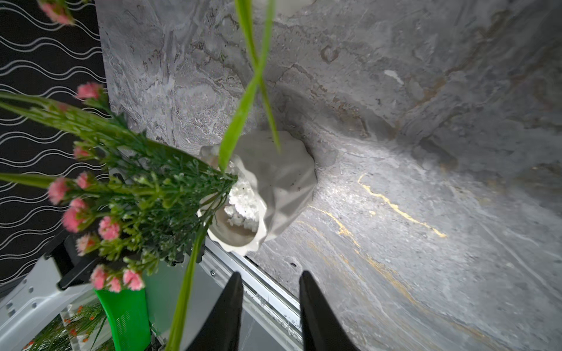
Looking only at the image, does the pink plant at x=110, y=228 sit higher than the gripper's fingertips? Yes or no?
Yes.
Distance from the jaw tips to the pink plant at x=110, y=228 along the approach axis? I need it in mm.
~11 mm.
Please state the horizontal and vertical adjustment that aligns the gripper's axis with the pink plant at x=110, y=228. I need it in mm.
Left 80 mm, up 23 mm.
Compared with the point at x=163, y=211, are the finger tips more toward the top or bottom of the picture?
Bottom.
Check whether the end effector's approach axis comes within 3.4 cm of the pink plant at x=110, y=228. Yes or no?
No.
